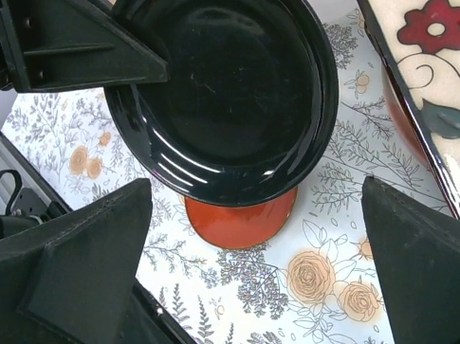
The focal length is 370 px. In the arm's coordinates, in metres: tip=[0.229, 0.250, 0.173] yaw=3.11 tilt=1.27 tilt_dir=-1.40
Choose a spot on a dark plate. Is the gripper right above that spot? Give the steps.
Dark plate: at (237, 126)
Going straight down, the gripper lands at: (372, 225)
Error right in the image ≈ -0.048 m
Error up in the image ≈ 0.054 m
Image right, in the arm's axes = (cos(yaw), sin(yaw)) = (cos(3.11), sin(3.11)) = (-1.000, 0.032)
Image up, in the arm's axes = (-sin(yaw), cos(yaw)) = (-0.032, -1.000)
Move = error right × image right + error up × image up = -0.048 × (-1.000, 0.032) + 0.054 × (-0.032, -1.000) = (0.046, -0.056) m
Goal = tip + move = (0.229, 0.250) + (0.046, -0.056) = (0.275, 0.194) m
Length of the move = √(0.046² + (-0.056)²) = 0.072 m
Lined up (within 0.02 m)? 0.072 ≥ 0.02, so no
